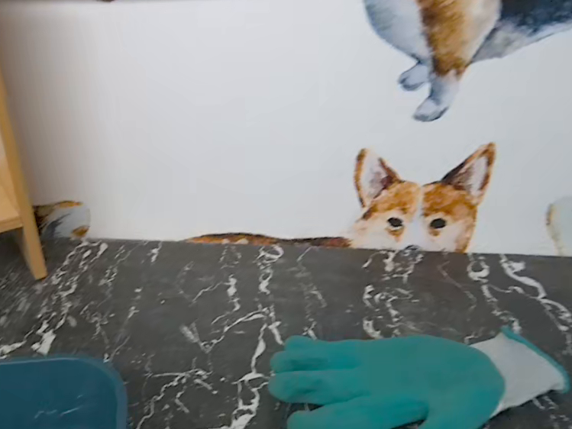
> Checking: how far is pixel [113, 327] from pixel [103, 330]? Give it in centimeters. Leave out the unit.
0.9
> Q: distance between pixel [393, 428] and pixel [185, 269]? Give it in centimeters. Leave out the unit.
26.9
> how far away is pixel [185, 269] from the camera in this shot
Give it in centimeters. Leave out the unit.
55.1
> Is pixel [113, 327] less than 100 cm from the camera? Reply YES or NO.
YES
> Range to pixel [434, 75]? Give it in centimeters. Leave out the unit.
56.3
